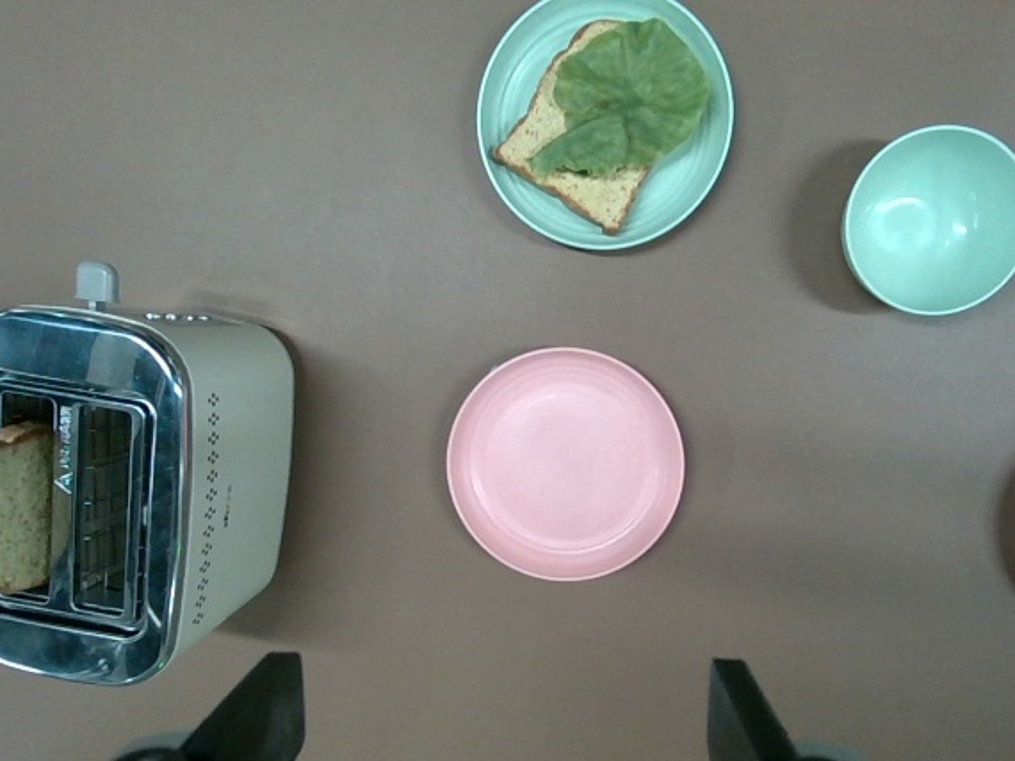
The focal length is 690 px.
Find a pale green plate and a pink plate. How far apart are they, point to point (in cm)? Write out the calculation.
Pale green plate: at (691, 175), depth ≈ 54.8 cm
Pink plate: at (565, 464), depth ≈ 59.7 cm
Gap in the image plane ≈ 25.2 cm
Depth gap = 59.7 − 54.8 = 4.9 cm
Total distance = √(gap in the image plane² + depth gap²) = √(25.2² + 4.9²) = 25.7 cm
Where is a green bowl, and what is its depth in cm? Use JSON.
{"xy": [939, 220], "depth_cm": 53.7}
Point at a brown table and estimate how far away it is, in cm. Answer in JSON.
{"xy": [332, 161], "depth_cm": 57.0}
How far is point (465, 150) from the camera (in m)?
0.564
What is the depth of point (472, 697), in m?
0.635
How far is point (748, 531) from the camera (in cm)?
59.7
